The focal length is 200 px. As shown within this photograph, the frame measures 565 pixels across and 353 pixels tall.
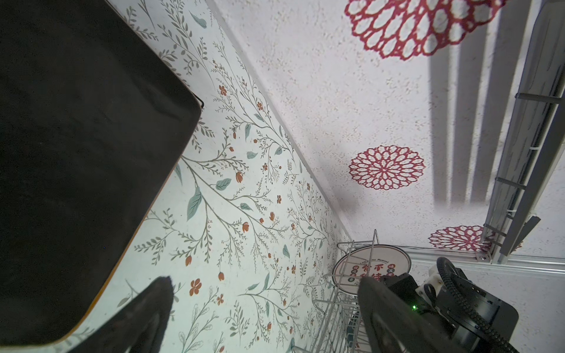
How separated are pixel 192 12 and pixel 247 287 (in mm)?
380

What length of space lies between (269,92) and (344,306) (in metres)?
0.647

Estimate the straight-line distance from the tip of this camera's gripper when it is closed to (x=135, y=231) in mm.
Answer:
120

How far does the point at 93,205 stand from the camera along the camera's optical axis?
5.56 inches

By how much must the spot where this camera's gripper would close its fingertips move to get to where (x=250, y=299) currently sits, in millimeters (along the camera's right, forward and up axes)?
(-23, 208, -126)

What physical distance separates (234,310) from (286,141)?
31.6 centimetres

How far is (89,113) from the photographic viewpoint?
14.6 cm

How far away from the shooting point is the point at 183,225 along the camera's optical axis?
231 mm

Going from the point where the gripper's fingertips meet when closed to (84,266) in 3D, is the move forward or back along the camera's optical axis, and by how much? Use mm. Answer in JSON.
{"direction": "forward", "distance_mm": 39}

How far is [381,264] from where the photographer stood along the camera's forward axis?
0.506 meters

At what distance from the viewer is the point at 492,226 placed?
39.2cm

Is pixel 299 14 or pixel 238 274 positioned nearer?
pixel 238 274

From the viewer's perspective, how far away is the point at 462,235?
0.627 meters

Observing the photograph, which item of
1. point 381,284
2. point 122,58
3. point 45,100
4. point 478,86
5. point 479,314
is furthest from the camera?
point 478,86

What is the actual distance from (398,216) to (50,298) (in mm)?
784

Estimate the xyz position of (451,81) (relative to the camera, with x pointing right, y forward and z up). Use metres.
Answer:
(0.312, 0.331, 0.147)

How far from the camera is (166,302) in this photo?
8.4 cm

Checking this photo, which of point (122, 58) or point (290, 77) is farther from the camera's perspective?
point (290, 77)

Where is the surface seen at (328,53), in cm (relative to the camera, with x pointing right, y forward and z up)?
(11.1, 35.1, 20.3)

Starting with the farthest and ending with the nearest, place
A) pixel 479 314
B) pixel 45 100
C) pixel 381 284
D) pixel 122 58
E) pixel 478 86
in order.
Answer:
pixel 478 86 > pixel 479 314 > pixel 122 58 > pixel 45 100 > pixel 381 284

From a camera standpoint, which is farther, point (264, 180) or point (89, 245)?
point (264, 180)

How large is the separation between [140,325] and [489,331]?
0.395m

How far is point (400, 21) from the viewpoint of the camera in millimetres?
293

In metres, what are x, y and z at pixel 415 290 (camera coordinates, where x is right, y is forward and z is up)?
(0.275, 0.361, -0.197)

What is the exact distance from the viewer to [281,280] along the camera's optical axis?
1.222 feet

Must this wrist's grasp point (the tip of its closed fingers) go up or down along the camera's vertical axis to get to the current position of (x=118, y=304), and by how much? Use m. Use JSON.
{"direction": "down", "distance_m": 0.057}

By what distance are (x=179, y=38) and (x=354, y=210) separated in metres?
0.684
